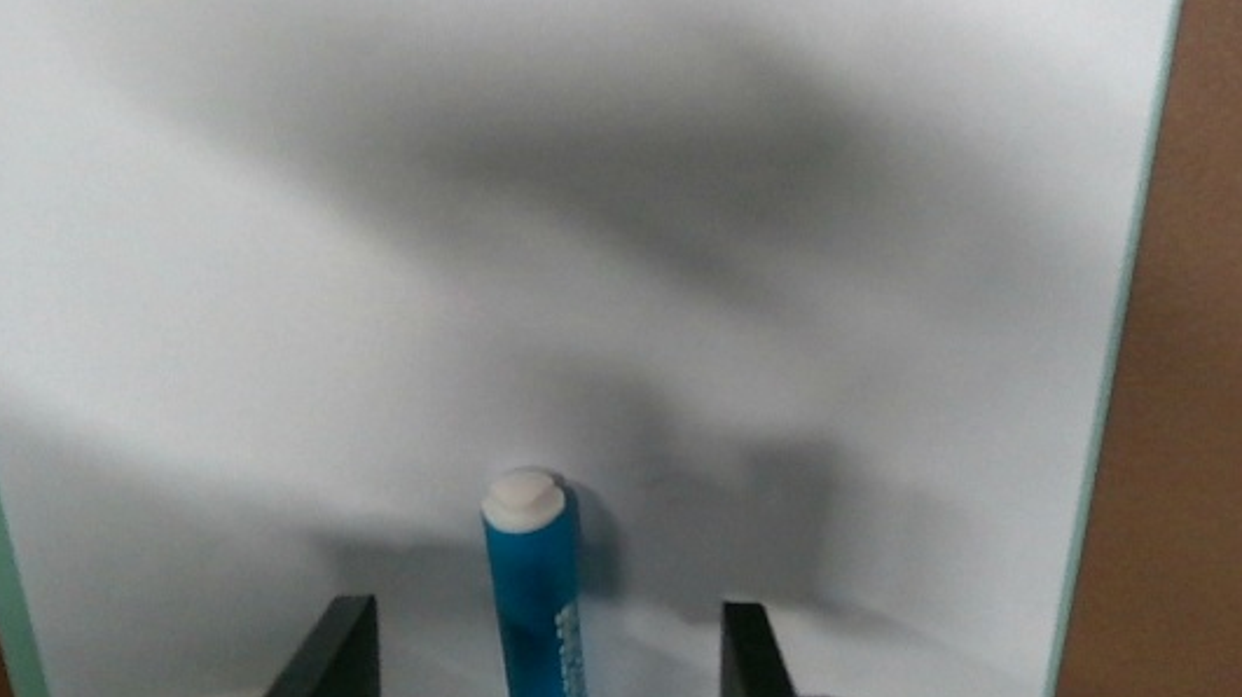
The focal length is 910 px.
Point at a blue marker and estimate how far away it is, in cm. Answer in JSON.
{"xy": [543, 667], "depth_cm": 16.7}
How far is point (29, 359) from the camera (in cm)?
17.3
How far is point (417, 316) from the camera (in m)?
0.163
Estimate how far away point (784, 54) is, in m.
0.144
